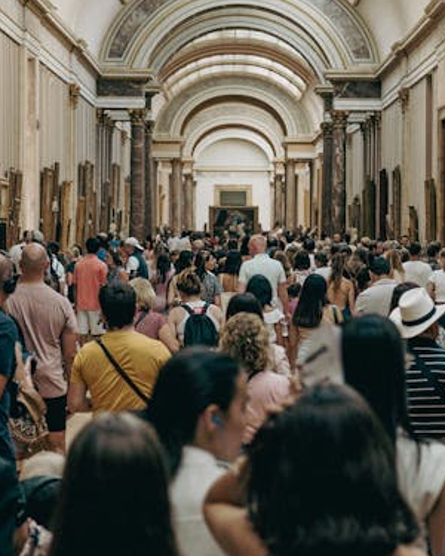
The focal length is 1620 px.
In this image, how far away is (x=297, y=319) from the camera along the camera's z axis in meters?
11.7

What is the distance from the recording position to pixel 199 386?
4646mm

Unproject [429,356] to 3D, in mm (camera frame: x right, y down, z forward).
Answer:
(903, 341, 7116)

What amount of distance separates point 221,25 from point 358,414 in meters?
50.9

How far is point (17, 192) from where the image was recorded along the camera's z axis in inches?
1245

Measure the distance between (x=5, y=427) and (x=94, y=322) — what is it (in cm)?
909

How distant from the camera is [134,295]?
8361mm

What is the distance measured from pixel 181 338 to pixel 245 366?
3.89m

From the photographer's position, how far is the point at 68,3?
3845 cm

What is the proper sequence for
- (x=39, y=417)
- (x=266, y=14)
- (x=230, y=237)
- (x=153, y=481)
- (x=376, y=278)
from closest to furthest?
1. (x=153, y=481)
2. (x=39, y=417)
3. (x=376, y=278)
4. (x=230, y=237)
5. (x=266, y=14)

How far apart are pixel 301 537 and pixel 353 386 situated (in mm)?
1257

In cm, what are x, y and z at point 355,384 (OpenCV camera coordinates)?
(38, 30, 462)

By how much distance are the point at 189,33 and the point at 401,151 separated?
1268 cm

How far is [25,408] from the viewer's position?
31.9ft

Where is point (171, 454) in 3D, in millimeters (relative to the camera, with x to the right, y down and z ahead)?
(-145, 501, 4707)

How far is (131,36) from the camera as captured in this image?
47142 millimetres

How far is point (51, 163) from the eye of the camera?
37.6m

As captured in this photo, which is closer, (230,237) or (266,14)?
(230,237)

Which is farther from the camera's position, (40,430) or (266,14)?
(266,14)

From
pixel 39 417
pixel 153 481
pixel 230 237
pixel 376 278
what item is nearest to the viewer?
pixel 153 481

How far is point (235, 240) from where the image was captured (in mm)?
30695

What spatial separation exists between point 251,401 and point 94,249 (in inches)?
428
